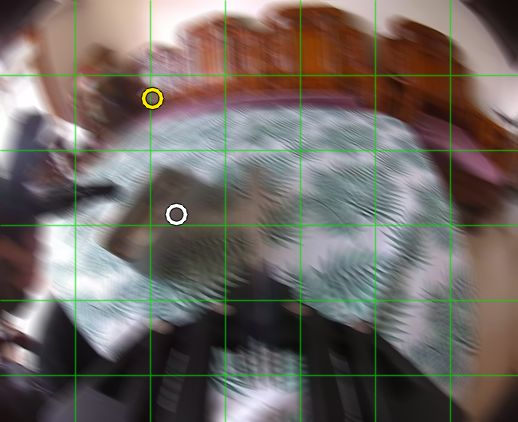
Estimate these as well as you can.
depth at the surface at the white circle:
30.1 cm.
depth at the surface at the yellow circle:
139.9 cm.
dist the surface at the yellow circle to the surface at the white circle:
177.0 cm.
